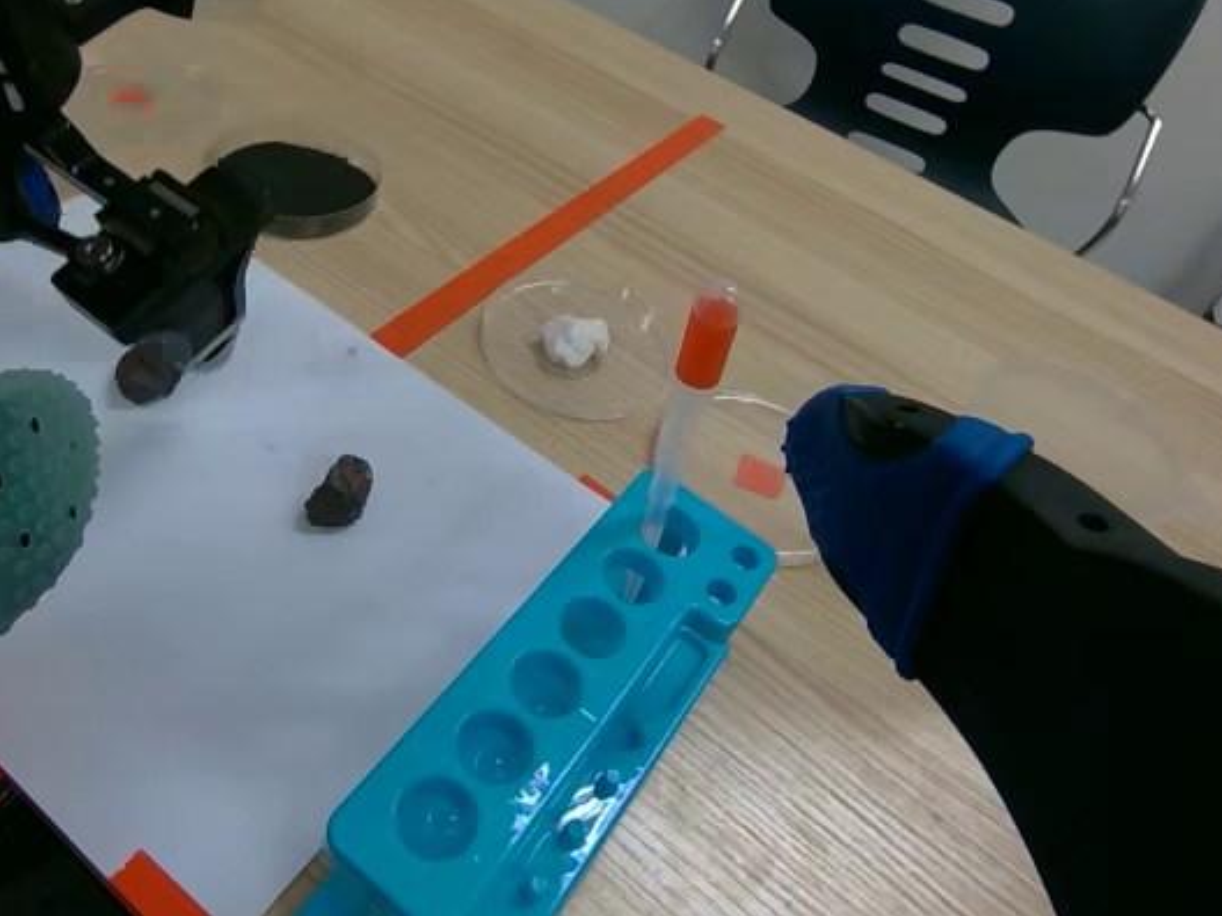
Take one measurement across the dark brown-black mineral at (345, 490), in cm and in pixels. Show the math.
Actual span ≈ 2.9 cm
Endpoints: (319, 527), (367, 462)
Apparent span = √((367 − 319)² + (527 − 462)²) = 81 px
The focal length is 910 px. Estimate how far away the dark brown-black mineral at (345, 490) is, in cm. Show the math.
Depth = focal length × actual span / apparent span = 910 × 2.9 / 81 = 32.6 cm
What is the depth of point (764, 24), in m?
1.280
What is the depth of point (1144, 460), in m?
0.454
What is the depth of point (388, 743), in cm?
28.8
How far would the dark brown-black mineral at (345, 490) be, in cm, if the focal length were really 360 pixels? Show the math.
Depth = focal length × actual span / apparent span = 360 × 2.9 / 81 = 12.9 cm
